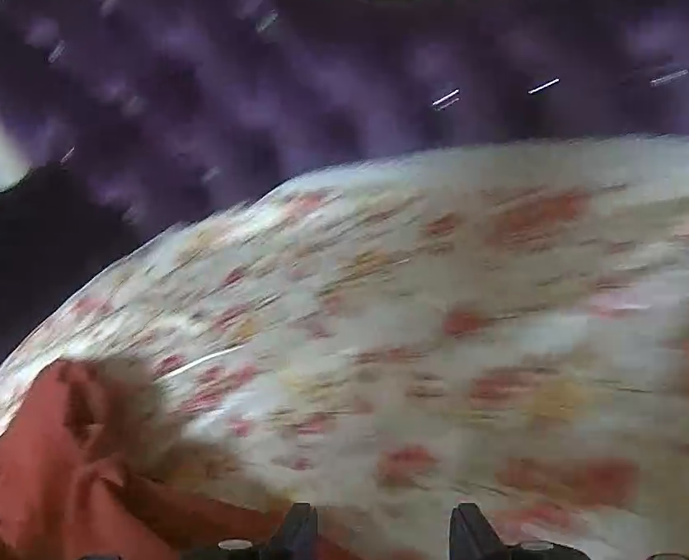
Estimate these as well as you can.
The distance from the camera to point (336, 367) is 34.0 cm.
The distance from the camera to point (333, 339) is 36.5 cm.
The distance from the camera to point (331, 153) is 59.3 cm.
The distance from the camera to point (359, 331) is 35.6 cm.
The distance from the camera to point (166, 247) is 64.0 cm.
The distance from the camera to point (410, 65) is 49.4 cm.
